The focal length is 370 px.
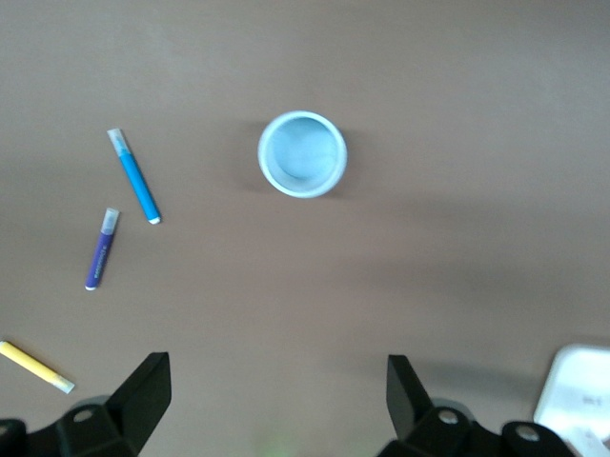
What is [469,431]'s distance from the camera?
9.9cm

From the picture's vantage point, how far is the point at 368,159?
0.49 m

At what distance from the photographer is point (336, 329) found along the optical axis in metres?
0.56

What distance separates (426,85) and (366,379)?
1.448 ft

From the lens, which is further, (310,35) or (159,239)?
(159,239)

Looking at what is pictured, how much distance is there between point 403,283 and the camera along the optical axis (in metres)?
0.54

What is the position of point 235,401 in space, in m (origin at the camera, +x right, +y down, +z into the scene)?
(-0.118, 0.283, 0.605)

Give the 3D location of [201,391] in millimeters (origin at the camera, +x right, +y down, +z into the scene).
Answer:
(-174, 266, 602)

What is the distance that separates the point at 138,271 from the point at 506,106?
1.811ft

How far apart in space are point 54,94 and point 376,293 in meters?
0.51

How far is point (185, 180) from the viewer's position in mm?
501

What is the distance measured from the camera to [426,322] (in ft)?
1.81

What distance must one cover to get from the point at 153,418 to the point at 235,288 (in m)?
0.42

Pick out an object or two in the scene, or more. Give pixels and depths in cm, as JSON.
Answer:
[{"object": "blue cup", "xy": [302, 154], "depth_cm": 48.3}, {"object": "blue marker", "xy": [134, 176], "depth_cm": 49.2}, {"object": "white box", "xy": [581, 390], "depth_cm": 55.7}]

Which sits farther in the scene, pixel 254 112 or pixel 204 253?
pixel 204 253

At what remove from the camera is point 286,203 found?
1.660 feet

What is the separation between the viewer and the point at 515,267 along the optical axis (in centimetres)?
52.3

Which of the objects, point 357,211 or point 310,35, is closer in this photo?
point 310,35
